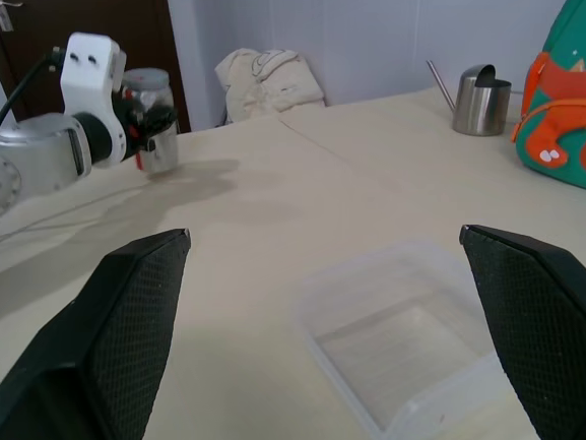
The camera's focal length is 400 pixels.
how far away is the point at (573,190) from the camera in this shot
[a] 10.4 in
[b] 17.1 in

b

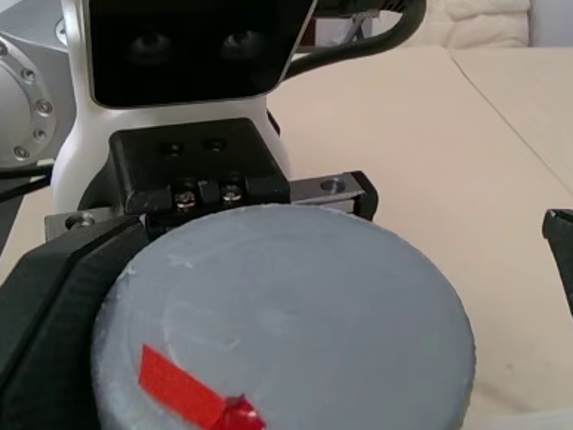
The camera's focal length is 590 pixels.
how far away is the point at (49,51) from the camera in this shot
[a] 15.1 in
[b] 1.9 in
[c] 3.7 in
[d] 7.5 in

d

